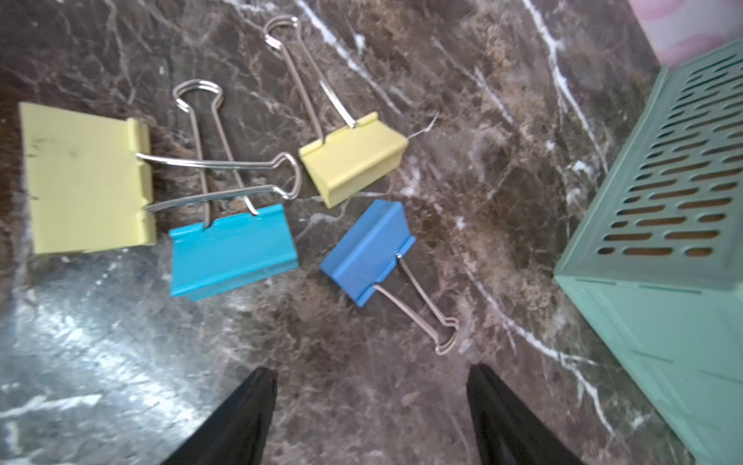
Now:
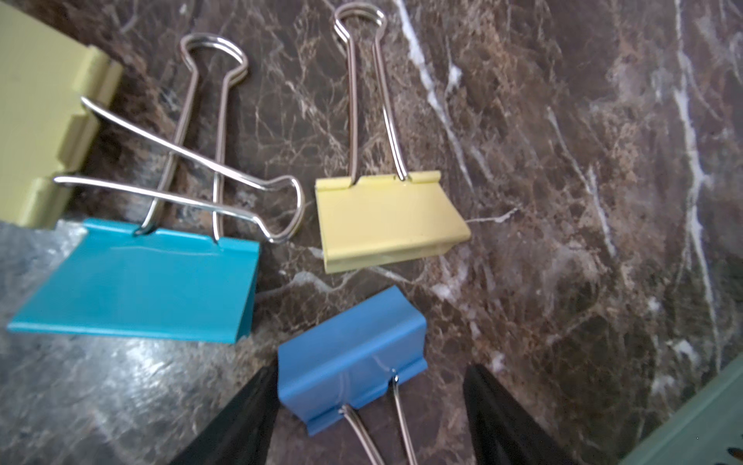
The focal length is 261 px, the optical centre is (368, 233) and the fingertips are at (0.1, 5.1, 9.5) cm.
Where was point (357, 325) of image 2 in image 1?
[362, 225]
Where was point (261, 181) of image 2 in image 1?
[265, 163]
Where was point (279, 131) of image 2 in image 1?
[261, 128]
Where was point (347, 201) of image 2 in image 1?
[324, 154]
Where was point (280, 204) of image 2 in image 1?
[281, 176]
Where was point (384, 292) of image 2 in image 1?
[371, 205]
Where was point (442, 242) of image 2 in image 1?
[393, 153]
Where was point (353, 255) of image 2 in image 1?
[342, 182]
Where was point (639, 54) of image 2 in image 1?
out of view
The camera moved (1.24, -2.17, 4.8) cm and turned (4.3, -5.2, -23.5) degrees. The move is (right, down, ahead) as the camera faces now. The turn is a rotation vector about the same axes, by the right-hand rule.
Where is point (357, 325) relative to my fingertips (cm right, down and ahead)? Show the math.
Match in image 1: (362, 225)
Lens distortion: small, but non-square pixels can throw off triangulation
Depth by eye ≈ 9.4 cm
Right of the camera ≈ -0.4 cm
Down from the camera ≈ 3.1 cm
From the fingertips = (right, down, depth) - fingertips = (-0.4, 3.1, 9.4) - (0.1, 5.1, 9.5) = (-0.5, -2.0, -0.1) cm
Would closing now pinch that exact spot? maybe
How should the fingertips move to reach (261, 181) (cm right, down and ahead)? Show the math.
Match in image 1: (265, 163)
Lens distortion: small
With the camera's turn undone = (265, 163) rotated by (-4.3, 5.2, 23.5) degrees = (323, 156)
Parallax in x = 323 - 261 = 62 px
Pixels from centre = 323 - 368 = -45 px
Depth = (focal length * move right - pixels from centre * move ahead) / parallax = (261 * 1.24 - (-45) * 4.8) / 62 = (323.64 - (-216)) / 62 = 539.64 / 62 = 8.7 cm
Right of the camera = (x - centre x) * depth / focal length = (261 - 368) * 8.7 / 261 = -3.6 cm
Down from the camera = (y - centre y) * depth / focal length = (181 - 233) * 8.7 / 261 = -1.7 cm
From the fingertips = (right, down, depth) - fingertips = (-3.6, -1.7, 8.7) - (0.1, 5.1, 9.5) = (-3.7, -6.8, -0.8) cm
Would closing now pinch that exact spot? no
